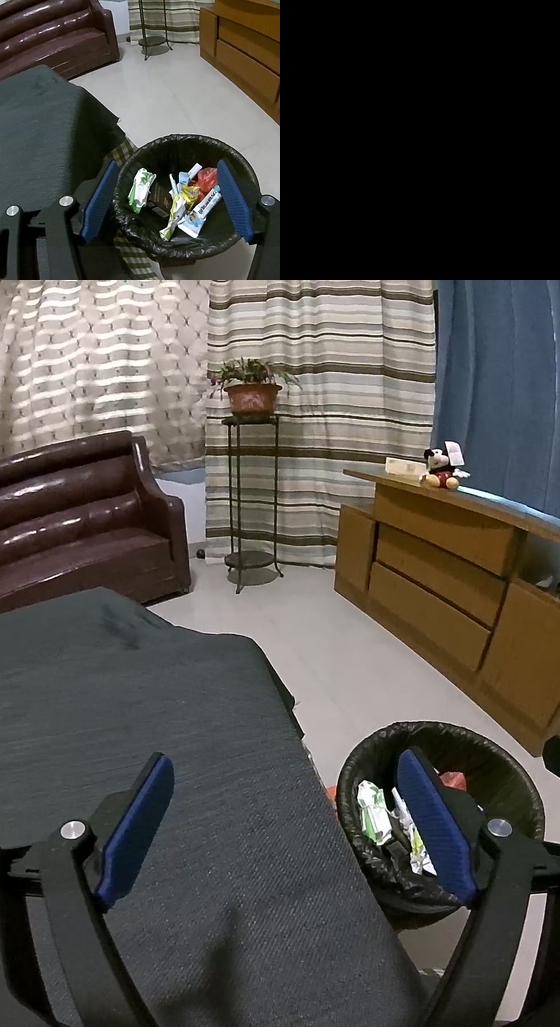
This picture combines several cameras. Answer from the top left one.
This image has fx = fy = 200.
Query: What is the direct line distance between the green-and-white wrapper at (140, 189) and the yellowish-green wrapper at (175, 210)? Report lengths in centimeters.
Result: 7.4
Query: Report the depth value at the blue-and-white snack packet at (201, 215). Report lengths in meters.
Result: 0.313
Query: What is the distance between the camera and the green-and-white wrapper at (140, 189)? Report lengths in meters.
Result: 0.317
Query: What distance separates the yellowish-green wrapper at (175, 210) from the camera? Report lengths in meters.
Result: 0.324
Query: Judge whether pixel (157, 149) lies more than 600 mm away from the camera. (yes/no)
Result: No.
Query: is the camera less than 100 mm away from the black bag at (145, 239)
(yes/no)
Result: No.
